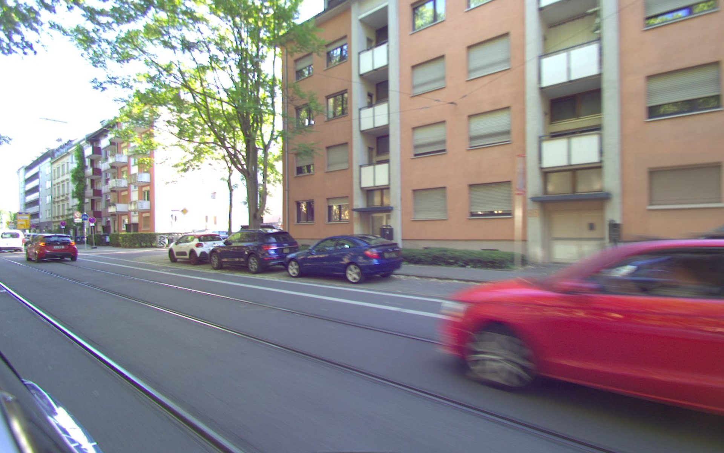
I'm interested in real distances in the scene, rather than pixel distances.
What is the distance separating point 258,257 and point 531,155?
35.2 ft

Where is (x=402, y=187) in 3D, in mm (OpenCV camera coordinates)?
(2229, -1769, 18041)

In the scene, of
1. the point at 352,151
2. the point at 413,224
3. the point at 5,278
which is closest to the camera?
the point at 5,278

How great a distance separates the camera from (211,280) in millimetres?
12243

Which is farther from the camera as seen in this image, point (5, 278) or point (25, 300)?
point (5, 278)

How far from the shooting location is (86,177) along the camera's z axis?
51.8 meters

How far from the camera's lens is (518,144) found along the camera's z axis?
14518 millimetres

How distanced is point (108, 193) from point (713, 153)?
52.9 metres

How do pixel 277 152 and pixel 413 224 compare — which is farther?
pixel 277 152

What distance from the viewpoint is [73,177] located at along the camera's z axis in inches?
2124

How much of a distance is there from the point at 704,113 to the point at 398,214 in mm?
11085

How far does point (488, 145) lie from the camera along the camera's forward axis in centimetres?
1530

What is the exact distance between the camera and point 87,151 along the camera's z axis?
52.0m

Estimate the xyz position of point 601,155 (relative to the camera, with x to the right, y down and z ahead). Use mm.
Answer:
(8141, -2250, 12504)

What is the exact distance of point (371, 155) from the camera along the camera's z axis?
20764 millimetres

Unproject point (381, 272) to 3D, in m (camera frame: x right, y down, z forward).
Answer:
(0.70, 1.31, 10.71)

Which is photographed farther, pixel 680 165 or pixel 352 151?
pixel 352 151

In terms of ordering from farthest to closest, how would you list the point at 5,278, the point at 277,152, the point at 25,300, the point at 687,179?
the point at 277,152 > the point at 5,278 > the point at 687,179 > the point at 25,300

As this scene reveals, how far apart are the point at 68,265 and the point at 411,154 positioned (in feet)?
57.4

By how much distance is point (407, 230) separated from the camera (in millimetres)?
17891

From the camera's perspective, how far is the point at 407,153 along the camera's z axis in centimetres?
1791

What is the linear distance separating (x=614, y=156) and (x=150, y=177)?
3969 cm

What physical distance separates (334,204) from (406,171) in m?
5.16
